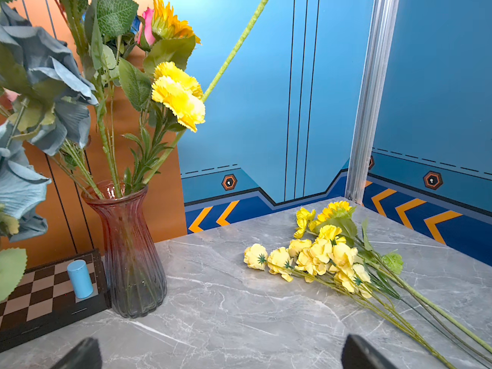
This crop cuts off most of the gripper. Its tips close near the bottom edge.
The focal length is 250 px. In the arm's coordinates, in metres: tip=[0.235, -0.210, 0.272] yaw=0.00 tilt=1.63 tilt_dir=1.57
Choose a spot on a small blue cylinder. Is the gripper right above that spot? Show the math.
Small blue cylinder: pixel (80, 277)
Spot straight below the gripper: below the picture
Offset right in the picture ≈ -0.245 m
Offset up in the picture ≈ 0.285 m
Picture right, in the arm's axes = (cos(yaw), sin(yaw)) = (cos(0.00), sin(0.00)) = (1.000, 0.000)
Picture up, in the arm's axes = (-sin(yaw), cos(yaw)) = (0.000, 1.000)
Move = offset right × picture right + offset up × picture up = -0.245 × (1.000, 0.000) + 0.285 × (0.000, 1.000) = (-0.245, 0.285) m
Target = tip + move = (0.235, -0.210) + (-0.245, 0.285) = (-0.010, 0.075) m
Length of the move = √((-0.245)² + 0.285²) = 0.376 m
Lined up (within 0.02 m)? 0.376 ≥ 0.02, so no
